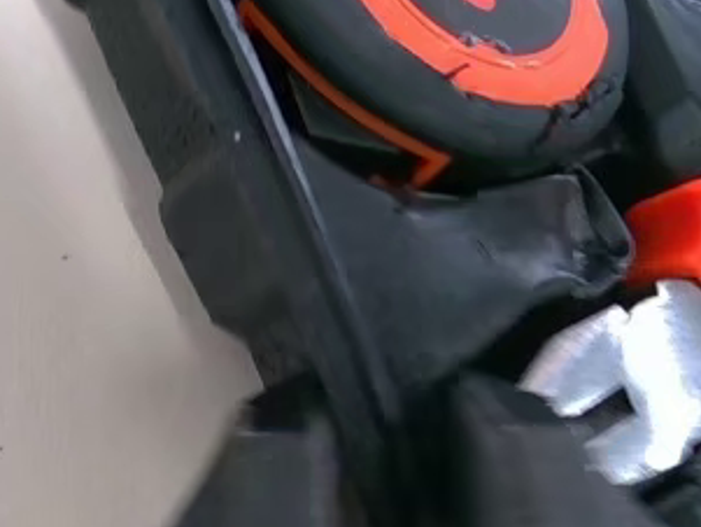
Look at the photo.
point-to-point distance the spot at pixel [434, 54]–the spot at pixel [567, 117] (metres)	0.02
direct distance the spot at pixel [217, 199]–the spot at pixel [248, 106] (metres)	0.01
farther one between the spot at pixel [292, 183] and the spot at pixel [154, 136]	spot at pixel [154, 136]
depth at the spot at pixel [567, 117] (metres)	0.11
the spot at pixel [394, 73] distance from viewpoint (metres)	0.10
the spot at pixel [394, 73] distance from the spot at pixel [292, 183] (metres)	0.02
